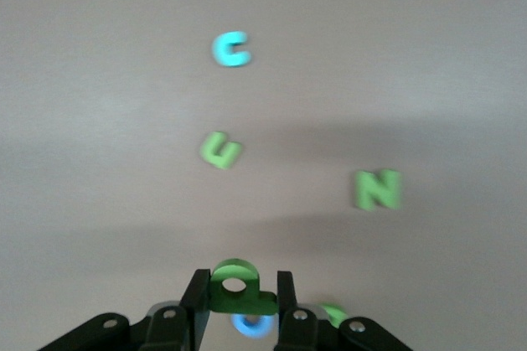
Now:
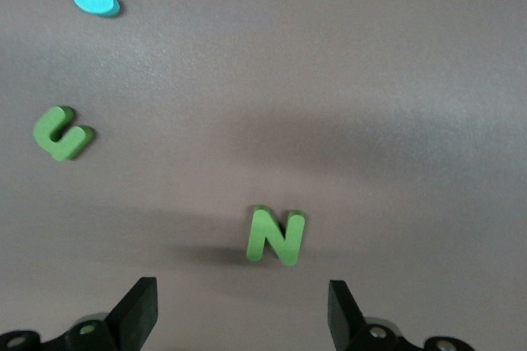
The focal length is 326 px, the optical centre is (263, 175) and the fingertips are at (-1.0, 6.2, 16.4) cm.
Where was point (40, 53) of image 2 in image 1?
[198, 99]
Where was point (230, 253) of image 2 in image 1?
[347, 211]
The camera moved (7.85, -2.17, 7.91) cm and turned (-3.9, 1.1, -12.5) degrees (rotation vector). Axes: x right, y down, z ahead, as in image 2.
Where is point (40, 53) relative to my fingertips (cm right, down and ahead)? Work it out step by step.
Match in image 1: (198, 99)
Lens distortion: small
Without the rotation = (198, 99) rotated by (3.9, -1.1, 12.5) degrees = (211, 62)
Disparity in x = 211 − 40 = 171 px
Pixels from centre = 211 − 263 = -52 px
Depth = (focal length × move right − pixels from centre × move ahead) ÷ disparity = (326 × 7.85 − (-52) × 7.91) ÷ 171 = (2559.1 − (-411.32)) ÷ 171 = 2970.42 ÷ 171 = 17.4 cm
Right of the camera = (x − centre x) × depth ÷ focal length = (40 − 263) × 17.4 ÷ 326 = -11.9 cm
Down from the camera = (y − centre y) × depth ÷ focal length = (53 − 175) × 17.4 ÷ 326 = -6.5 cm
From the fingertips = (right, down, depth) − fingertips = (-11.9, -6.5, 17.4) − (-1.0, 6.2, 16.4) = (-10.9, -12.7, 1.0) cm
Would closing now pinch that exact spot? no
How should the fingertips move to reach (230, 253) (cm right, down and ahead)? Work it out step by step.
Match in image 1: (347, 211)
Lens distortion: small
Without the rotation = (347, 211) rotated by (3.9, -1.1, 12.5) degrees = (333, 205)
Disparity in x = 333 − 230 = 103 px
Pixels from centre = 333 − 263 = 70 px
Depth = (focal length × move right − pixels from centre × move ahead) ÷ disparity = (326 × 7.85 − 70 × 7.91) ÷ 103 = (2559.1 − 553.7) ÷ 103 = 2005.4 ÷ 103 = 19.5 cm
Right of the camera = (x − centre x) × depth ÷ focal length = (230 − 263) × 19.5 ÷ 326 = -2.0 cm
Down from the camera = (y − centre y) × depth ÷ focal length = (253 − 175) × 19.5 ÷ 326 = 4.7 cm
From the fingertips = (right, down, depth) − fingertips = (-2.0, 4.7, 19.5) − (-1.0, 6.2, 16.4) = (-1.0, -1.5, 3.1) cm
Would closing now pinch that exact spot? no
